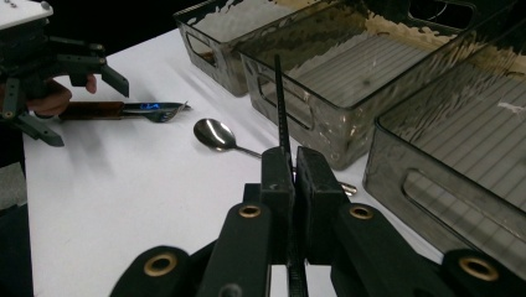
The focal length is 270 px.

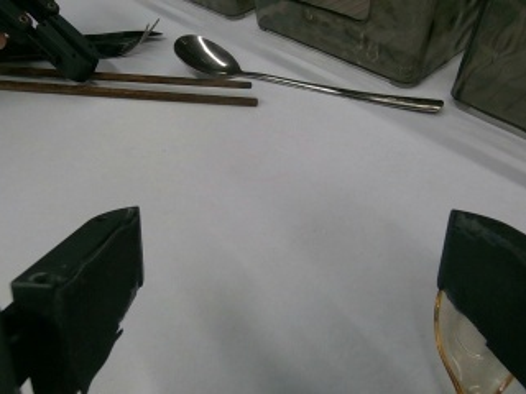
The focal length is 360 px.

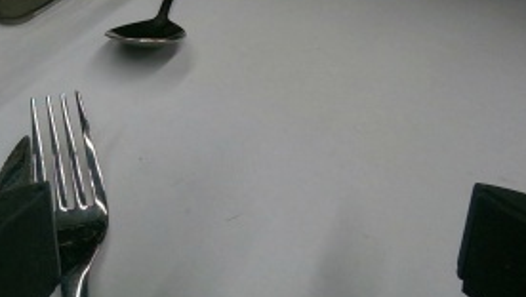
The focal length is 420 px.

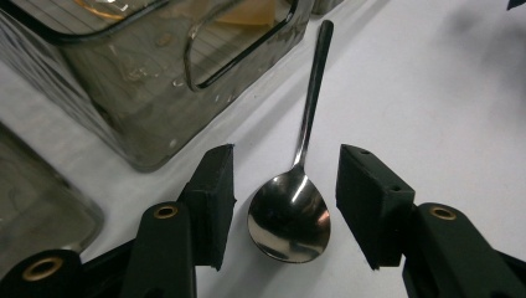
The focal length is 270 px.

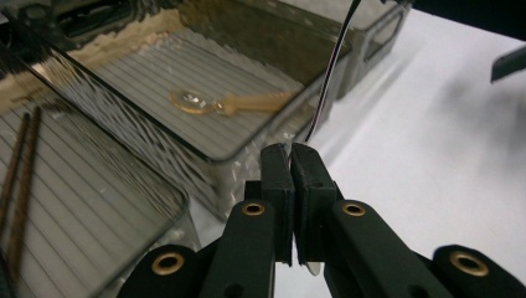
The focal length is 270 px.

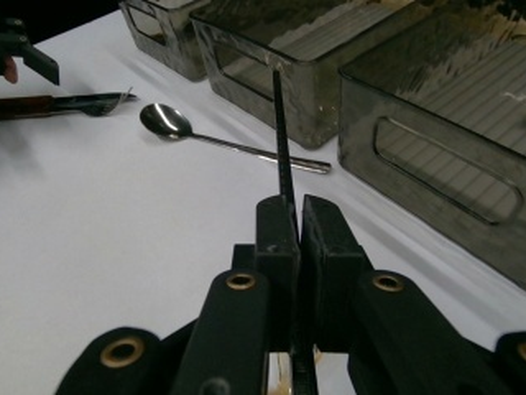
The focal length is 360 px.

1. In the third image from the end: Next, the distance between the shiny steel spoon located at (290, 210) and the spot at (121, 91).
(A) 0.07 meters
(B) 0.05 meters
(A)
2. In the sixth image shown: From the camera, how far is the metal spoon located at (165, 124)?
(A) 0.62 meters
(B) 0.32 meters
(B)
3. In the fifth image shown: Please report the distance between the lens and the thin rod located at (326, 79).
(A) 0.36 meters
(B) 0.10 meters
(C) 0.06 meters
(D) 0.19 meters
(D)
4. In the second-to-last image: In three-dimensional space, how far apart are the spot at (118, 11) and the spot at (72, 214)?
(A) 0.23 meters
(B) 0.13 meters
(A)
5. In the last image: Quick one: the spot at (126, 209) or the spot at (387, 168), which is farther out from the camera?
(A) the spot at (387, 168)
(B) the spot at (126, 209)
(B)
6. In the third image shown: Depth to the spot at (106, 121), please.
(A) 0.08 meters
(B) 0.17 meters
(B)
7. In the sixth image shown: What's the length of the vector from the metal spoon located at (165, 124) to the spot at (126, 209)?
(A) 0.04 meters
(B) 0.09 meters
(B)
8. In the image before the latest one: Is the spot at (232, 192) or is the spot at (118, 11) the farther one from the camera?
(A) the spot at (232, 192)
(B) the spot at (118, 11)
(B)
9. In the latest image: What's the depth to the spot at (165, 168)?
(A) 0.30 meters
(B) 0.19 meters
(A)
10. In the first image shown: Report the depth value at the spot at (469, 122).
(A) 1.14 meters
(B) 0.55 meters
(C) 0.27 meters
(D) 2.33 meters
(C)
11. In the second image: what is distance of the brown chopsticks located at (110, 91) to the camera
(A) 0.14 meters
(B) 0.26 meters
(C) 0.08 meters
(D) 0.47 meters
(B)
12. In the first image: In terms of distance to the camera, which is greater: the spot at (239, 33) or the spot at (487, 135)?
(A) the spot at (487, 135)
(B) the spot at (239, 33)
(B)
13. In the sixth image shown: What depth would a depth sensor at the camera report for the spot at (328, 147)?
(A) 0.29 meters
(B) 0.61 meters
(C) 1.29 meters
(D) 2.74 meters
(A)
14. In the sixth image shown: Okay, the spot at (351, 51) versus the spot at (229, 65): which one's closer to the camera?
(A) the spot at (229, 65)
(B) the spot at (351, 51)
(B)
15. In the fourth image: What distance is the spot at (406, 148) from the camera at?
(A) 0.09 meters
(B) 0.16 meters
(B)
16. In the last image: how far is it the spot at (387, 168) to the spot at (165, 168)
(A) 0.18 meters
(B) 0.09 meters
(A)
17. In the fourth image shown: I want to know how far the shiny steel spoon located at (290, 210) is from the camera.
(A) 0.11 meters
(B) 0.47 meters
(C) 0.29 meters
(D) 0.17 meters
(A)
